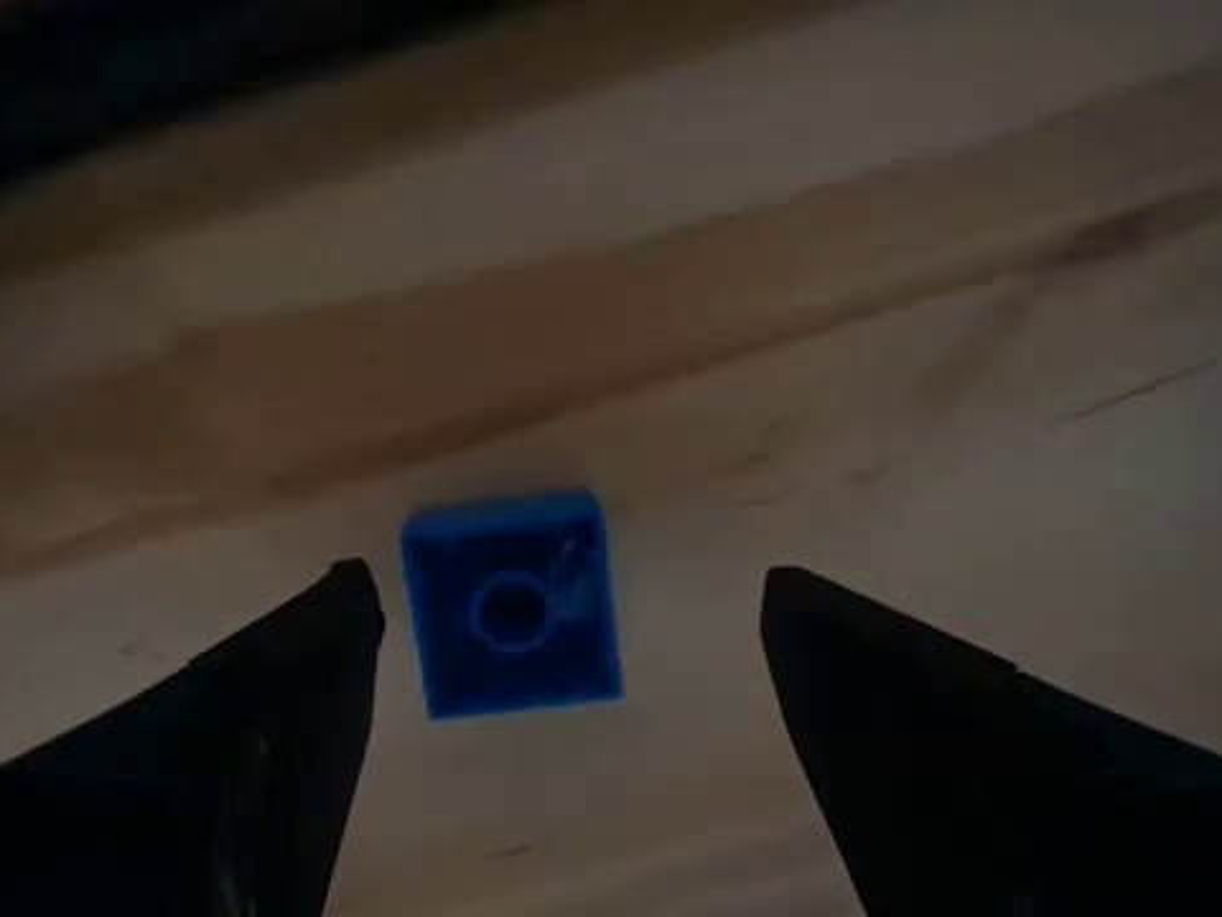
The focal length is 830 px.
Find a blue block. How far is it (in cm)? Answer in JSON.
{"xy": [500, 556], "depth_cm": 13.4}
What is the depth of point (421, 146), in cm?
13.8
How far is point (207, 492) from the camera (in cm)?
14.9
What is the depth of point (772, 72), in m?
0.14
